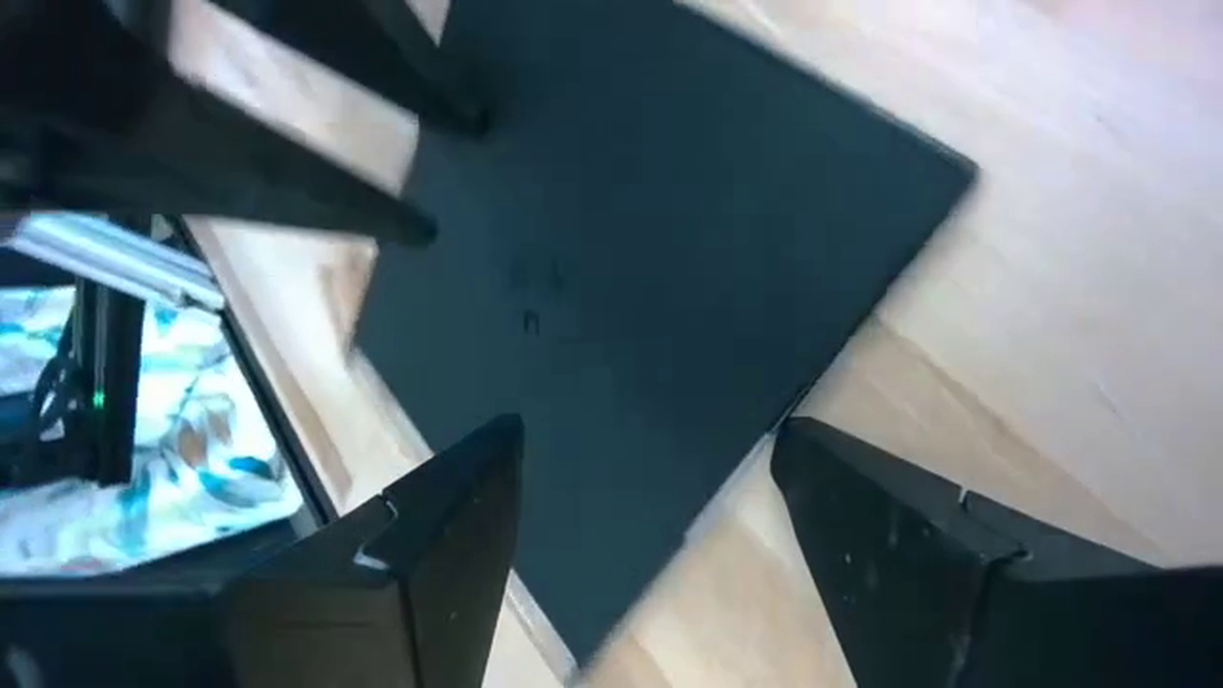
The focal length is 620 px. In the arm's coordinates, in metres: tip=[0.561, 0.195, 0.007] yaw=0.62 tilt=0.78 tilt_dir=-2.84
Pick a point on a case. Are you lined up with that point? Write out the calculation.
Case: at (650, 325)
Where the gripper would land if lowered vertically: (689, 443)
Offset right in the picture ≈ -0.008 m
Offset up in the picture ≈ 0.021 m
Picture right, in the arm's axes = (cos(yaw), sin(yaw)) = (cos(0.62), sin(0.62)) = (0.814, 0.581)
Picture up, in the arm's axes = (-sin(yaw), cos(yaw)) = (-0.581, 0.814)
Move = offset right × picture right + offset up × picture up = -0.008 × (0.814, 0.581) + 0.021 × (-0.581, 0.814) = (-0.019, 0.012) m
Target = tip + move = (0.561, 0.195) + (-0.019, 0.012) = (0.542, 0.207) m
Length of the move = √((-0.019)² + 0.012²) = 0.022 m
Lined up (within 0.02 m)? 0.022 ≥ 0.02, so no
